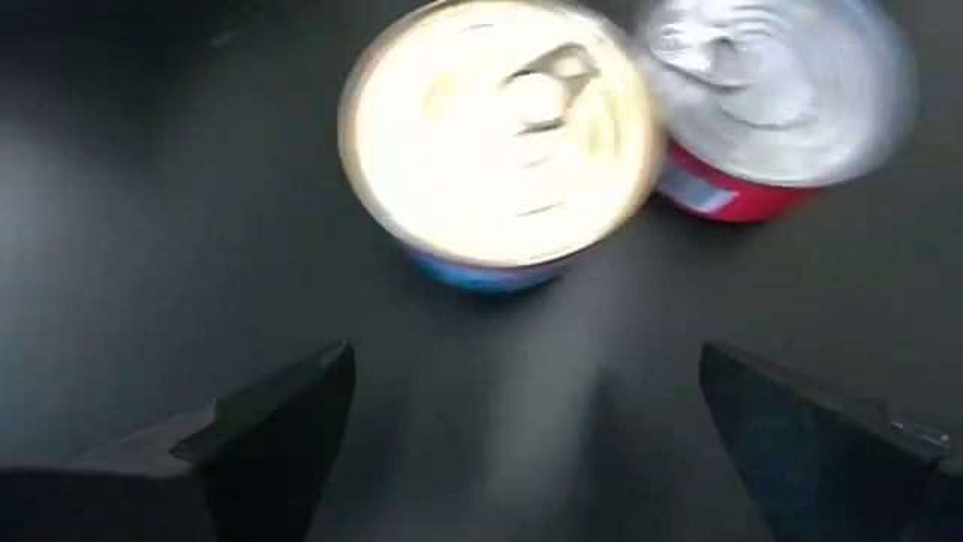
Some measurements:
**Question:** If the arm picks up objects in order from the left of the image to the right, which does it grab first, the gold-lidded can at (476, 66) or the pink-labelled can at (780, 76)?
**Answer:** The gold-lidded can

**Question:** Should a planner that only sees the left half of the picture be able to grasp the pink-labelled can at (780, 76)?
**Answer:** No

